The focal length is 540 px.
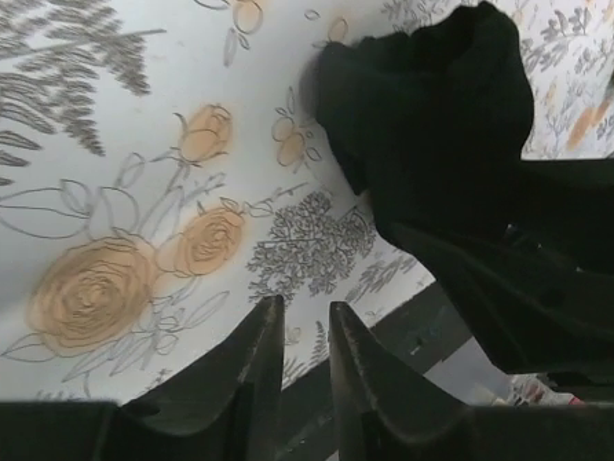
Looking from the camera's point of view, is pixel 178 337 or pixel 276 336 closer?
pixel 276 336

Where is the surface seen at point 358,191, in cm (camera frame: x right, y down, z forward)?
(2.2, -1.6, 22.8)

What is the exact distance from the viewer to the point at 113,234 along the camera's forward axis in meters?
0.152

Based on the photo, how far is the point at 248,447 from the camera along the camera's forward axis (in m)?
0.066

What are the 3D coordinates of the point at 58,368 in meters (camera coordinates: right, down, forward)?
(-0.075, 0.041, 0.161)

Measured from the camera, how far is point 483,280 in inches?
7.84

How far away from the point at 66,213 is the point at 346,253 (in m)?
0.142

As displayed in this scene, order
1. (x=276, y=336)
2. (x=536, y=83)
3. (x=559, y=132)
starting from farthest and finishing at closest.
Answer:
(x=559, y=132) > (x=536, y=83) > (x=276, y=336)

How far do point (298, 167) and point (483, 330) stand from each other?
101 mm

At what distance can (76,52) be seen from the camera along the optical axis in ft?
0.397

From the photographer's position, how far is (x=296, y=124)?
18.6 centimetres

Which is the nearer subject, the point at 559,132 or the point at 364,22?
the point at 364,22

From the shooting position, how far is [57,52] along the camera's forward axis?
0.118 metres

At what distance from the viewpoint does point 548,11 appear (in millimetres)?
285

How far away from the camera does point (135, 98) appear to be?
0.137 m

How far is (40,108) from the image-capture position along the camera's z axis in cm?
12.1

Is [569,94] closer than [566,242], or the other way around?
[566,242]

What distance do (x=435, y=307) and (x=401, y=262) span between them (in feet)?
0.333

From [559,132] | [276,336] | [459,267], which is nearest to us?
[276,336]

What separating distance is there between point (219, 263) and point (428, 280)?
195mm

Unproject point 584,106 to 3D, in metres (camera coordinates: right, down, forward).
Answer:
(0.213, -0.095, 0.412)

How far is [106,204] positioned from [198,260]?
0.044m

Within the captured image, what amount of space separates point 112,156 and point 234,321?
9.6 centimetres
